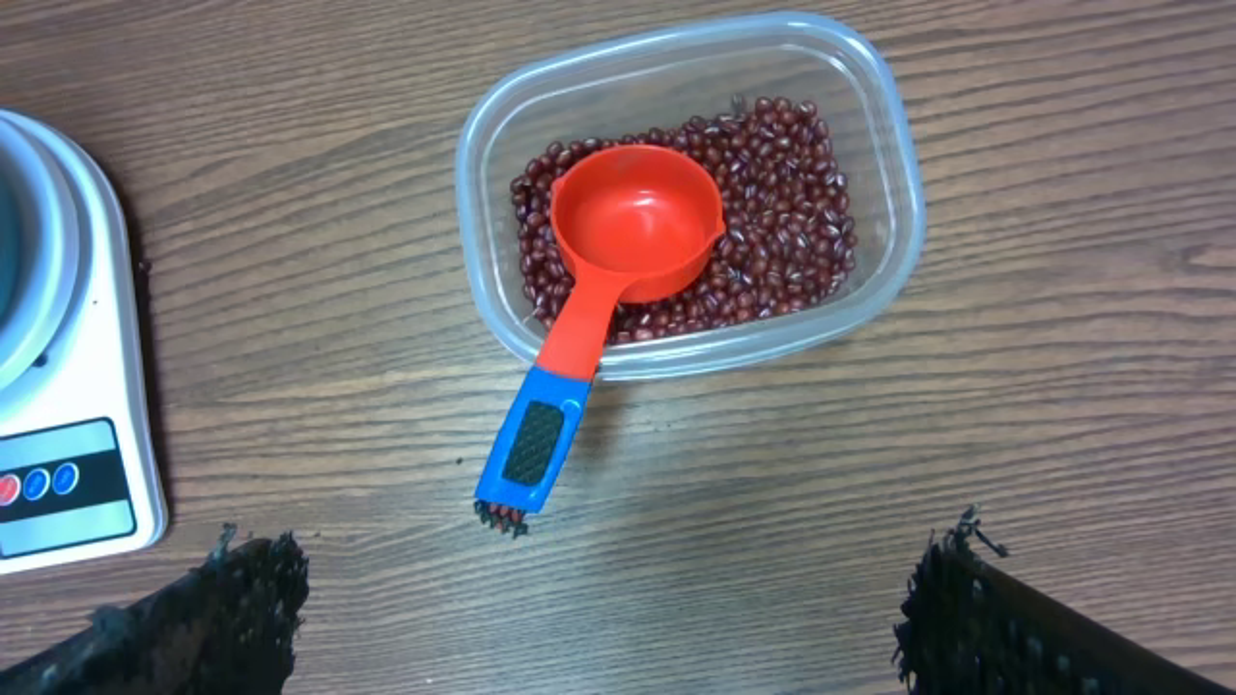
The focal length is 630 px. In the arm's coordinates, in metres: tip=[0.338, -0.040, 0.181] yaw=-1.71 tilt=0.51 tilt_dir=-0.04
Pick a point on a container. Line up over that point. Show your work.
Container: at (646, 80)
Going straight down, the gripper lands at: (638, 455)
Error right in the picture ≈ 0.004 m
Error up in the picture ≈ 0.144 m
Picture right, in the arm's axes = (cos(yaw), sin(yaw)) = (cos(-1.71), sin(-1.71)) = (-0.139, -0.990)
Picture up, in the arm's axes = (-sin(yaw), cos(yaw)) = (0.990, -0.139)
Move = error right × picture right + error up × picture up = 0.004 × (-0.139, -0.990) + 0.144 × (0.990, -0.139) = (0.142, -0.024) m
Target = tip + move = (0.338, -0.040) + (0.142, -0.024) = (0.480, -0.064) m
Length of the move = √(0.142² + (-0.024)²) = 0.144 m
Lined up to begin with (within 0.02 m)? 0.144 ≥ 0.02, so no
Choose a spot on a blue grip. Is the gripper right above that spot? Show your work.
Blue grip: at (547, 408)
Going straight down, the gripper lands at: (638, 455)
Error right in the picture ≈ -0.026 m
Error up in the picture ≈ 0.023 m
Picture right, in the arm's axes = (cos(yaw), sin(yaw)) = (cos(-1.71), sin(-1.71)) = (-0.139, -0.990)
Picture up, in the arm's axes = (-sin(yaw), cos(yaw)) = (0.990, -0.139)
Move = error right × picture right + error up × picture up = -0.026 × (-0.139, -0.990) + 0.023 × (0.990, -0.139) = (0.026, 0.023) m
Target = tip + move = (0.338, -0.040) + (0.026, 0.023) = (0.364, -0.017) m
Length of the move = √(0.026² + 0.023²) = 0.035 m
Lined up (within 0.02 m)? 0.035 ≥ 0.02, so no
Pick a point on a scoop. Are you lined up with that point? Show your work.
Scoop: at (638, 221)
Going straight down, the gripper lands at: (638, 455)
Error right in the picture ≈ 0.000 m
Error up in the picture ≈ 0.099 m
Picture right, in the arm's axes = (cos(yaw), sin(yaw)) = (cos(-1.71), sin(-1.71)) = (-0.139, -0.990)
Picture up, in the arm's axes = (-sin(yaw), cos(yaw)) = (0.990, -0.139)
Move = error right × picture right + error up × picture up = 0.000 × (-0.139, -0.990) + 0.099 × (0.990, -0.139) = (0.098, -0.014) m
Target = tip + move = (0.338, -0.040) + (0.098, -0.014) = (0.436, -0.054) m
Length of the move = √(0.098² + (-0.014)²) = 0.099 m
Lined up (within 0.02 m)? 0.099 ≥ 0.02, so no
